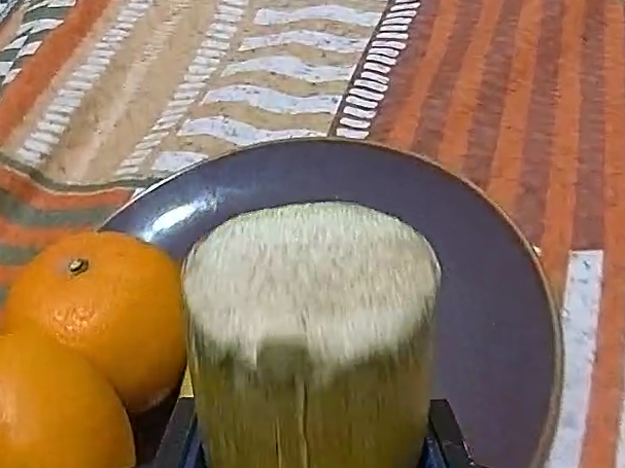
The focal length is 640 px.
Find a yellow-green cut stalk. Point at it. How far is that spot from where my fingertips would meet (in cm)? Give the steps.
Where the fingertips would meet: pixel (312, 441), depth ≈ 12.9 cm
Yellow-green cut stalk: pixel (311, 304), depth ≈ 8.7 cm
Ahead = object depth − fingertip depth = 8.7 − 12.9 = -4.2 cm
Right of the fingertips ≈ 0.0 cm
Down from the fingertips ≈ -3.1 cm
Distance = √(ahead² + right² + down²) = √((-4.2)² + 0.0² + (-3.1)²) = 5.2 cm
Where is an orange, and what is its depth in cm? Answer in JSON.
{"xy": [19, 426], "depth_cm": 14.2}
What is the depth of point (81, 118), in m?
0.32
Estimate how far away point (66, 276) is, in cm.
19.0
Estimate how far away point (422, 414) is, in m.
0.10
